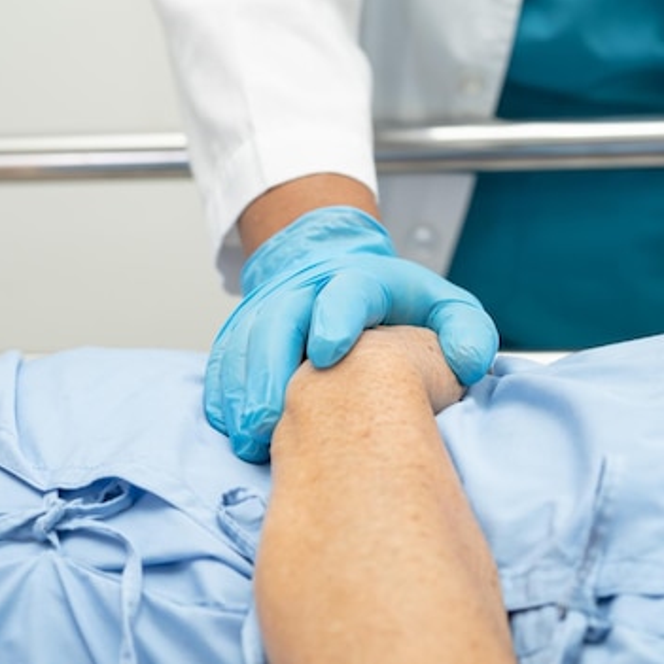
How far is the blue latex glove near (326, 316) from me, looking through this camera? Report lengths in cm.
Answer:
Approximately 71.0 cm.
